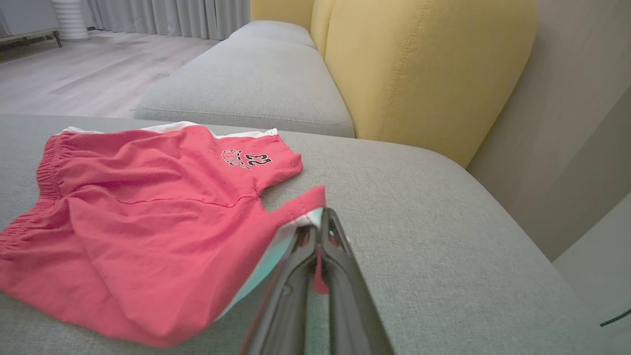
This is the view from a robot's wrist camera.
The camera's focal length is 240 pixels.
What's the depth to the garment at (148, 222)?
213 millimeters

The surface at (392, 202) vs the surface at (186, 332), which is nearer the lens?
the surface at (186, 332)

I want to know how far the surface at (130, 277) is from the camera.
170 millimeters

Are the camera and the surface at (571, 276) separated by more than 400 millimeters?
yes

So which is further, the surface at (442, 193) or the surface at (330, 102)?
the surface at (330, 102)

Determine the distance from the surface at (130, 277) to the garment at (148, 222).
58 millimeters

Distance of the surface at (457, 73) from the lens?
499 millimeters

